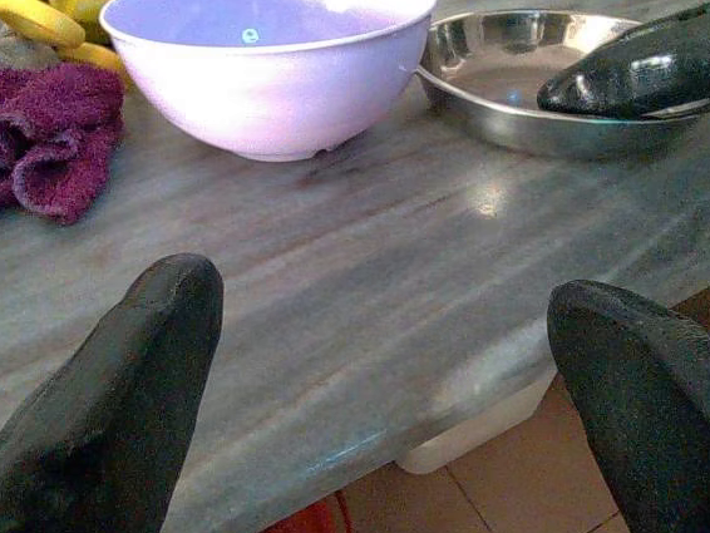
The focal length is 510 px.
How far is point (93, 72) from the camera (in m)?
0.232
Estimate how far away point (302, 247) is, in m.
0.183
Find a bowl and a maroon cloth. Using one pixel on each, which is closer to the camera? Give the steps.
Bowl: pixel (272, 59), depth ≈ 16.6 cm
Maroon cloth: pixel (33, 137), depth ≈ 19.8 cm
Comparison: 16.6 < 19.8
Closer: bowl
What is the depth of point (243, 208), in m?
0.202
